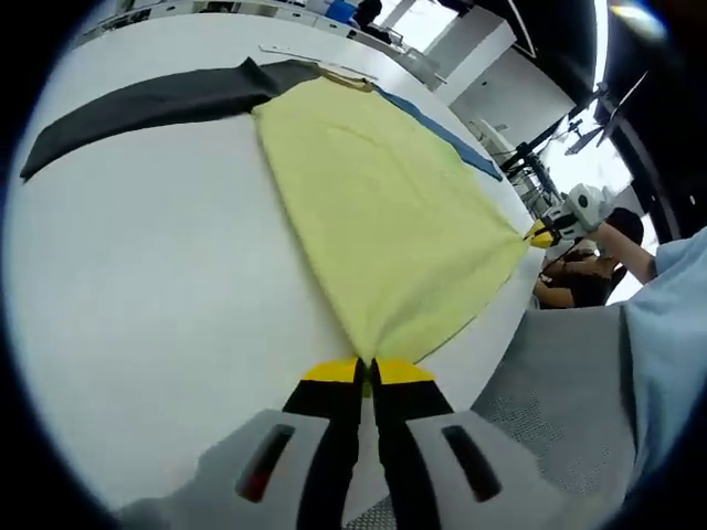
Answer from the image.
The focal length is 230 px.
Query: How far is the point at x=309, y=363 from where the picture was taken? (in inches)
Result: about 4.4 inches
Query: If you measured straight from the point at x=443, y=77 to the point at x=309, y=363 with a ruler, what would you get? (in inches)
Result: about 180.2 inches
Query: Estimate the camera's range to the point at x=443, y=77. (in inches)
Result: about 118.4 inches
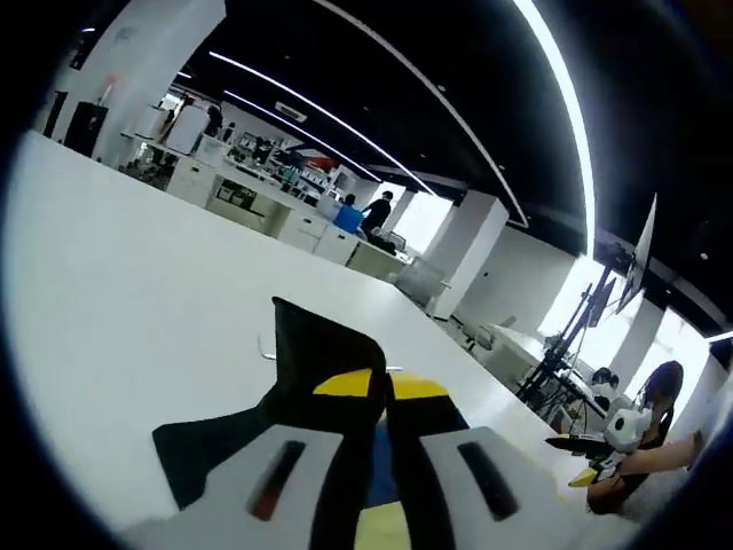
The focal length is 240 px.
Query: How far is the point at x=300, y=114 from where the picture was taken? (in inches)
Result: about 196.3 inches
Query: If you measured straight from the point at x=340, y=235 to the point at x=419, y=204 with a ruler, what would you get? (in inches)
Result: about 153.5 inches
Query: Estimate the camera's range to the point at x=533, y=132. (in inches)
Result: about 80.4 inches
